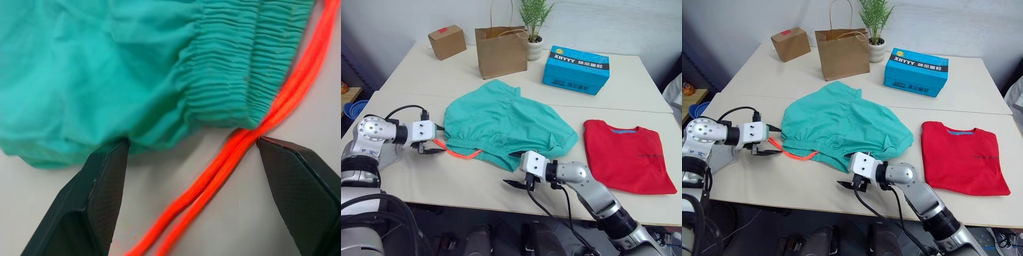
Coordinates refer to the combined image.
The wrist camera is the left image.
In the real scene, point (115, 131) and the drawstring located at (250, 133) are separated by 2.4 in, point to point.
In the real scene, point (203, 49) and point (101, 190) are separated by 2.4 in, point to point.
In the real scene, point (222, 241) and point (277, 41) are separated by 3.6 in, point to point.
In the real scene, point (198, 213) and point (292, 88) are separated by 3.0 in, point to point.
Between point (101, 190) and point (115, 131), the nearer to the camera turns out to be point (101, 190).
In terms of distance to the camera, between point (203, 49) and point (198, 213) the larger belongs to point (198, 213).
